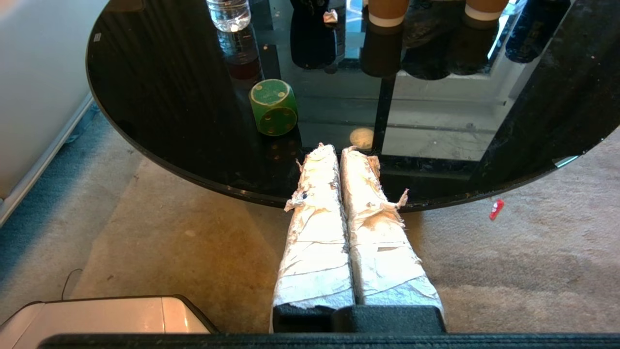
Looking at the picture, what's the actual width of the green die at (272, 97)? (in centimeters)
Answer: about 5.1 centimeters
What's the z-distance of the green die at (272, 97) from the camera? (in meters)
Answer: about 0.359 meters
